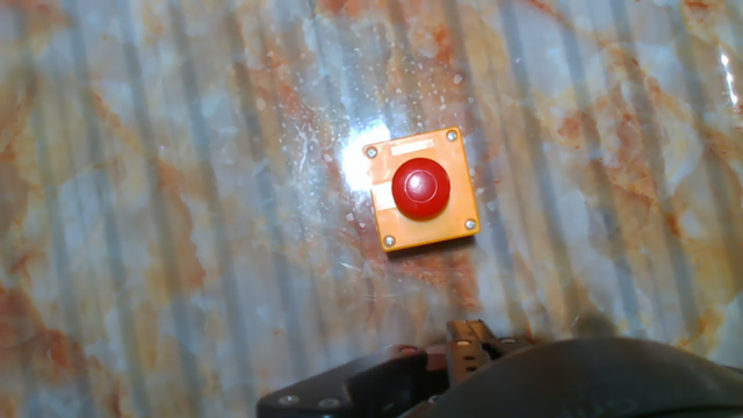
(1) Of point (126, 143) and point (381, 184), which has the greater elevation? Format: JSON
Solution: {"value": "point (381, 184)"}
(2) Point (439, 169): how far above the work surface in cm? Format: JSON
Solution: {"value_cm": 8.4}
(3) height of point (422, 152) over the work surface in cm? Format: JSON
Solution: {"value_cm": 6.6}
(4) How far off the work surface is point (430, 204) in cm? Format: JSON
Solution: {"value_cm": 8.2}
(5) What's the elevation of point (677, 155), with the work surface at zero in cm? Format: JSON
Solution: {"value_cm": 0.0}
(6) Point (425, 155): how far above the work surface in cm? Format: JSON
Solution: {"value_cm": 6.6}
